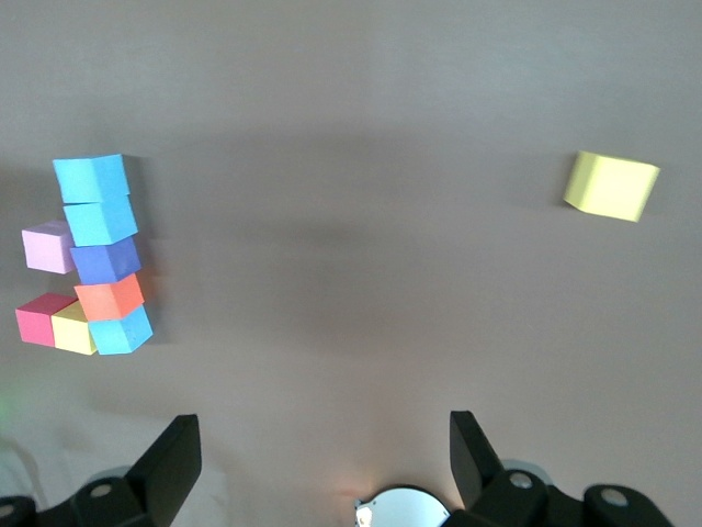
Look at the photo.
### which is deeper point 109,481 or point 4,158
point 4,158

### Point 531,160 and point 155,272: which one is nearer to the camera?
point 531,160

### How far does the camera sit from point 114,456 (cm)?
85.9 cm

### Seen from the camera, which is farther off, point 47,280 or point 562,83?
point 47,280

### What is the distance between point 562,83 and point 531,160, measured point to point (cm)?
9.1 cm

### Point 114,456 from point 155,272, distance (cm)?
45.3 cm

